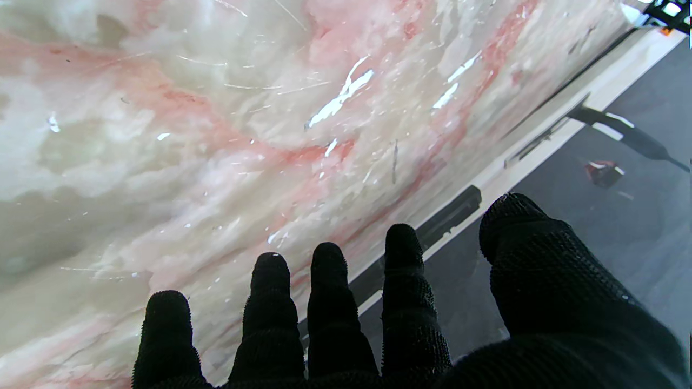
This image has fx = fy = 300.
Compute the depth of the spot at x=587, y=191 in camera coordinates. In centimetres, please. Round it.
56 centimetres
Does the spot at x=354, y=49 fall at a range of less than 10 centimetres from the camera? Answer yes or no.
no
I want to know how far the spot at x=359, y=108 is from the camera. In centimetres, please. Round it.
22 centimetres
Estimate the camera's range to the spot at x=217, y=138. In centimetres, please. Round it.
15 centimetres
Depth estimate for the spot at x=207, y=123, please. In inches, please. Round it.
6 inches
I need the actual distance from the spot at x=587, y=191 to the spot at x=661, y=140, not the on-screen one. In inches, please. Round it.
8 inches
